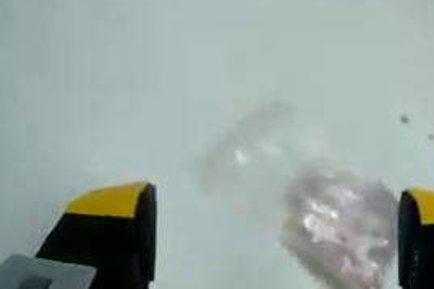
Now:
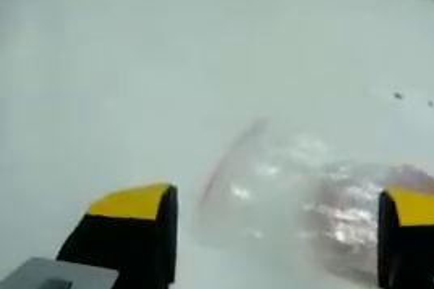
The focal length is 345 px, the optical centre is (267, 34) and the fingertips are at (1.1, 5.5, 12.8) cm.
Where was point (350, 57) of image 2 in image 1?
[379, 69]
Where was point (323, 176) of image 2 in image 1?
[314, 169]
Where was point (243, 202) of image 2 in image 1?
[242, 169]
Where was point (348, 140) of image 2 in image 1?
[351, 148]
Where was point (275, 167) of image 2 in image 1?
[277, 148]
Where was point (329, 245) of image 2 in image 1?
[297, 229]
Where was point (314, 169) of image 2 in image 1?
[310, 161]
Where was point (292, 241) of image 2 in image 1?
[272, 217]
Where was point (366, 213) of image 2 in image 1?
[335, 213]
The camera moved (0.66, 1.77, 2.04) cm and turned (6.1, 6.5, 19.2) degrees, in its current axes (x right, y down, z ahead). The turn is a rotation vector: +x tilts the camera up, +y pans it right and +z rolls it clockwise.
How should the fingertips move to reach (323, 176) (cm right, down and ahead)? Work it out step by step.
In image 1: (314, 169)
Lens distortion: large, but it has little effect on this depth
Corrected for the turn = (314, 169) rotated by (-6.1, -6.5, -19.2) degrees = (326, 192)
Disparity in y = 192 - 176 = 16 px
Pixels from centre = 192 - 34 = 158 px
Depth = (focal length · move down - pixels from centre · move ahead) / disparity = (345 · 1.77 - 158 · 2.04) / 16 = (610.65 - 322.32) / 16 = 288.33 / 16 = 18.0 cm
Right of the camera ≈ 3.1 cm
Down from the camera ≈ 8.0 cm
Offset = (right, down, depth) - fingertips = (3.1, 8.0, 18.0) - (1.1, 5.5, 12.8) = (2.0, 2.5, 5.2) cm
Would the fingertips close on that exact spot? no
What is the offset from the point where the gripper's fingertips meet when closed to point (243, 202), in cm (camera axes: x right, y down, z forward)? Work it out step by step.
In image 1: (242, 169)
Lens distortion: too large to triangulate
Estimated depth ≈ 15.1 cm
Right of the camera ≈ -1.2 cm
Down from the camera ≈ 8.0 cm
Offset = (right, down, depth) - fingertips = (-1.2, 8.0, 15.1) - (1.1, 5.5, 12.8) = (-2.3, 2.5, 2.3) cm
Would the fingertips close on that exact spot? no
